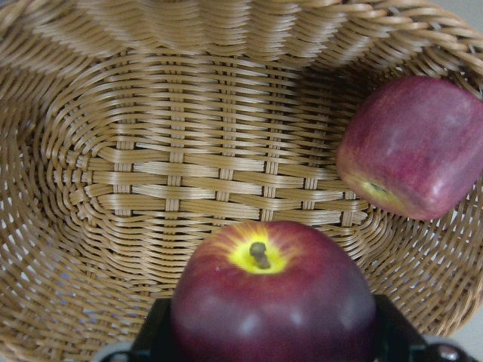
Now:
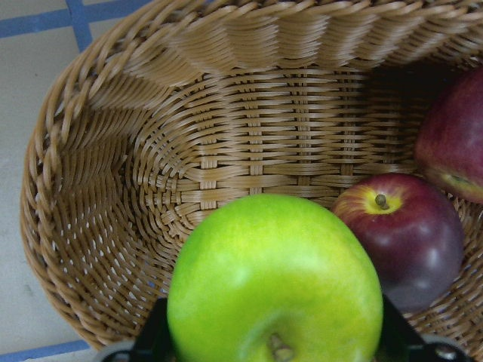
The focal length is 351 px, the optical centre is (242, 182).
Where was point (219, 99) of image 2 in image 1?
[142, 77]
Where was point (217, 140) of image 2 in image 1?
[137, 121]
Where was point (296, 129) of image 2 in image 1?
[221, 119]
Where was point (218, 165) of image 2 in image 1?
[135, 147]
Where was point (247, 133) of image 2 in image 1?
[169, 117]
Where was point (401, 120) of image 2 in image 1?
[329, 124]
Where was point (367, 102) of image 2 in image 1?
[296, 102]
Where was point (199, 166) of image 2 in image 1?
[115, 146]
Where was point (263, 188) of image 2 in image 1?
[181, 177]
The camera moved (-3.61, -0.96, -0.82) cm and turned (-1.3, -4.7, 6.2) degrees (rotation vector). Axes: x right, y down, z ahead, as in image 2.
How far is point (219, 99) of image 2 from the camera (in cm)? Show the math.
In image 1: (142, 77)
Lens distortion: small
Corrected for the turn = (142, 77) rotated by (1.3, 4.7, -6.2) degrees = (161, 80)
Parallax in x = 161 - 219 = -58 px
Pixels from centre = 161 - 242 = -81 px
Depth = (focal length * move right - pixels from centre * move ahead) / parallax = (351 * (-3.61) - (-81) * (-0.82)) / (-58) = (-1267.11 - 66.42) / (-58) = -1333.53 / (-58) = 23.0 cm
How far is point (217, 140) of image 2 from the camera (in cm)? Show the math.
In image 1: (137, 121)
Lens distortion: small
Corrected for the turn = (137, 121) rotated by (1.3, 4.7, -6.2) degrees = (161, 124)
Parallax in x = 161 - 217 = -56 px
Pixels from centre = 161 - 242 = -81 px
Depth = (focal length * move right - pixels from centre * move ahead) / parallax = (351 * (-3.61) - (-81) * (-0.82)) / (-56) = (-1267.11 - 66.42) / (-56) = -1333.53 / (-56) = 23.8 cm
